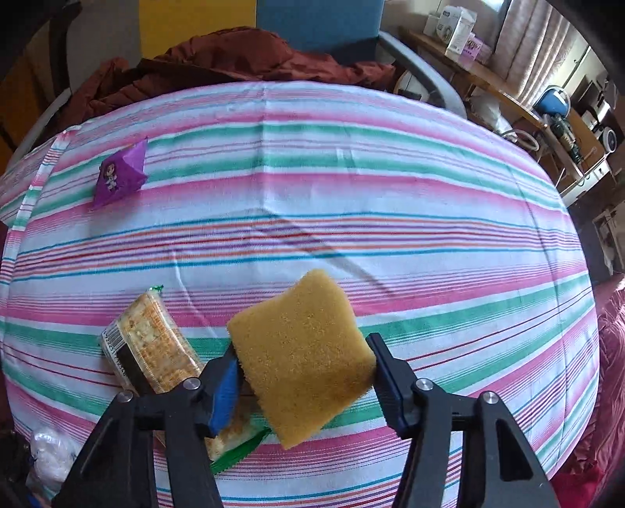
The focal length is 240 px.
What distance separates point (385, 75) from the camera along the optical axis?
319 mm

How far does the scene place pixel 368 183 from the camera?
0.582 ft

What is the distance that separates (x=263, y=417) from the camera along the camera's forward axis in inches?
4.14

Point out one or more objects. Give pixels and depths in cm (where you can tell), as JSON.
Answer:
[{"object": "yellow sponge", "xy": [297, 332], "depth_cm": 9.8}, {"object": "side desk", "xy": [488, 78]}]

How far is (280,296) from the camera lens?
10.6 cm

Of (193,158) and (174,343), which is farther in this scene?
(193,158)

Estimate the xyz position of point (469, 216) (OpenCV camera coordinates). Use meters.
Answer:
(0.150, -0.052, 0.180)

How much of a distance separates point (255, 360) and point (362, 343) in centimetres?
4.6

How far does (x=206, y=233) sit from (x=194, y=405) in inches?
4.49

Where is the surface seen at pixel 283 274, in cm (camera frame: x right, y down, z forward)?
(-1.4, 0.1, 14.5)

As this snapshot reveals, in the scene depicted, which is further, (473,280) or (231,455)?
(473,280)

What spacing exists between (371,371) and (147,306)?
120 mm

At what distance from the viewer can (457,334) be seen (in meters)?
0.142

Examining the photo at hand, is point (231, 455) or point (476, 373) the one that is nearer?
point (231, 455)

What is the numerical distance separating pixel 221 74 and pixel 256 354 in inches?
13.92

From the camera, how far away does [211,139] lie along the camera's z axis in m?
0.179

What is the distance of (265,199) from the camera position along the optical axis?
162 millimetres

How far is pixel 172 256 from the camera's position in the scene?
141 millimetres
